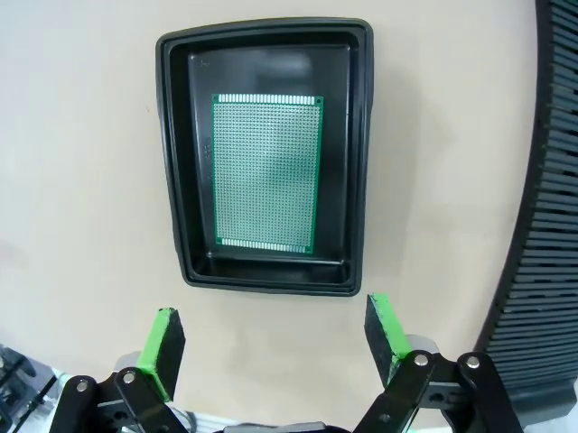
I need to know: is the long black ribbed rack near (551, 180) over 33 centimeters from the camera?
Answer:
no
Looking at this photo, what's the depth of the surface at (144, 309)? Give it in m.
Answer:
The camera is 0.308 meters from the surface at (144, 309).
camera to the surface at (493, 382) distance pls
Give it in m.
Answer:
0.078 meters from the camera.
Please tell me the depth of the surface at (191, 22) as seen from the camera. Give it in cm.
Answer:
20.0 centimeters or so.
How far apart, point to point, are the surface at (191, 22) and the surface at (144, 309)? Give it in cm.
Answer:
Just about 27.1 centimeters.
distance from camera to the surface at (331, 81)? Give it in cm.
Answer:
I'd say 20.5 centimeters.
